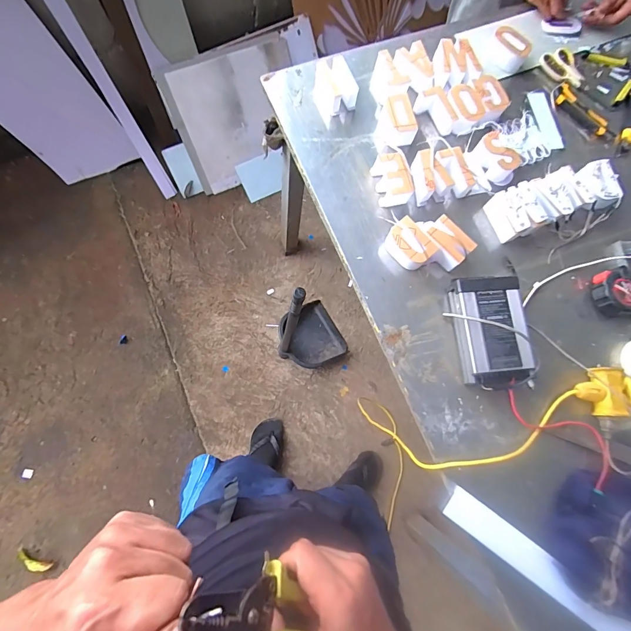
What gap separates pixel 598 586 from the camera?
579 mm

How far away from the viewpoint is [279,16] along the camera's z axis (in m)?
1.368

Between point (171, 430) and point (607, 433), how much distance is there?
48.07 inches

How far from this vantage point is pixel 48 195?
4.880 feet

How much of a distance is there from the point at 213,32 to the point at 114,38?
319 millimetres

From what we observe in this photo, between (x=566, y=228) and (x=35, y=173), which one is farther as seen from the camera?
(x=35, y=173)

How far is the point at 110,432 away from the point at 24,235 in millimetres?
846

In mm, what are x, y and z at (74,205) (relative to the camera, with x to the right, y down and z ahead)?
(-947, -433, 1476)

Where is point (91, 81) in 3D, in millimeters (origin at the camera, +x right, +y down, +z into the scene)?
(-745, -780, 1252)

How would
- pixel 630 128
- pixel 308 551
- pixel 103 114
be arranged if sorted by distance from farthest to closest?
pixel 103 114 > pixel 630 128 > pixel 308 551

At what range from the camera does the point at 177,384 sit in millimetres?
1351

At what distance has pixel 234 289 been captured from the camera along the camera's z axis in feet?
4.757

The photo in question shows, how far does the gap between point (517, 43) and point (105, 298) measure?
56.83 inches

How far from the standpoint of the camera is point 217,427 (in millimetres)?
1320

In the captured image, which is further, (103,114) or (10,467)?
(103,114)

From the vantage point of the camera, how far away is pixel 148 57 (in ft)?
4.006

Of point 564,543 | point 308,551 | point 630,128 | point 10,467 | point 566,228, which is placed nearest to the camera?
point 308,551

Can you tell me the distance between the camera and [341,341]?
1.398 meters

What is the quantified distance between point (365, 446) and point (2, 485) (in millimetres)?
1204

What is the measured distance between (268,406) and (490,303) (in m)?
0.919

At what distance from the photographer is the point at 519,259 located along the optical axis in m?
0.737

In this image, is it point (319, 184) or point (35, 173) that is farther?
point (35, 173)

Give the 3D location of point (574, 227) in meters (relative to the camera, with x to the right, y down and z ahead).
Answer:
(0.513, -0.174, 0.743)
